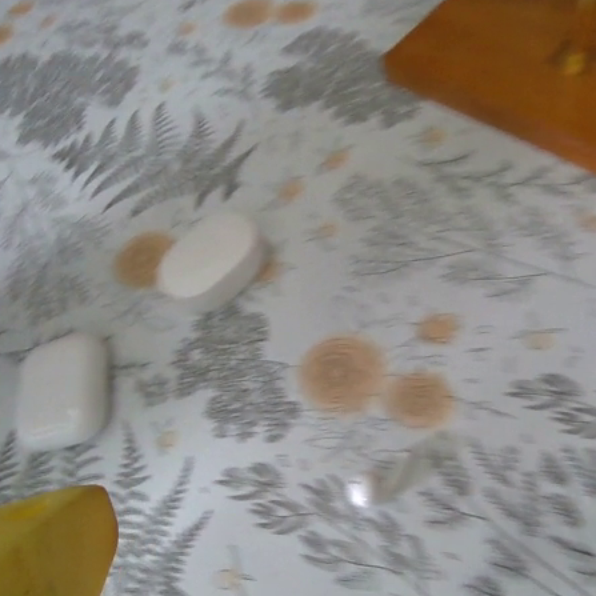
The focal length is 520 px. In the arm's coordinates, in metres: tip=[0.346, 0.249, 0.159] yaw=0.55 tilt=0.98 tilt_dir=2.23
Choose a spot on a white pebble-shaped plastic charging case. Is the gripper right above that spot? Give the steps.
White pebble-shaped plastic charging case: pixel (63, 400)
Spot straight below the gripper: (426, 567)
Gap right in the image: about -0.178 m
Gap up in the image: about 0.080 m
Image right, in the arm's axes = (cos(yaw), sin(yaw)) = (cos(0.55), sin(0.55)) = (0.853, 0.523)
Image up, in the arm's axes = (-sin(yaw), cos(yaw)) = (-0.523, 0.853)
Move = gap right * image right + gap up * image up = -0.178 * (0.853, 0.523) + 0.080 * (-0.523, 0.853) = (-0.194, -0.025) m
Goal = tip + move = (0.346, 0.249) + (-0.194, -0.025) = (0.152, 0.224) m
Length of the move = sqrt((-0.194)^2 + (-0.025)^2) = 0.196 m
Lined up (within 0.02 m)? 0.196 >= 0.02, so no
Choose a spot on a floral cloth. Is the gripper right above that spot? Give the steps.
Floral cloth: pixel (460, 283)
Spot straight below the gripper: (426, 567)
Gap right in the image: about 0.028 m
Gap up in the image: about 0.134 m
Image right, in the arm's axes = (cos(yaw), sin(yaw)) = (cos(0.55), sin(0.55)) = (0.853, 0.523)
Image up, in the arm's axes = (-sin(yaw), cos(yaw)) = (-0.523, 0.853)
Move = gap right * image right + gap up * image up = 0.028 * (0.853, 0.523) + 0.134 * (-0.523, 0.853) = (-0.046, 0.129) m
Goal = tip + move = (0.346, 0.249) + (-0.046, 0.129) = (0.300, 0.378) m
Length of the move = sqrt((-0.046)^2 + 0.129^2) = 0.137 m
Lined up (within 0.02 m)? 0.137 >= 0.02, so no
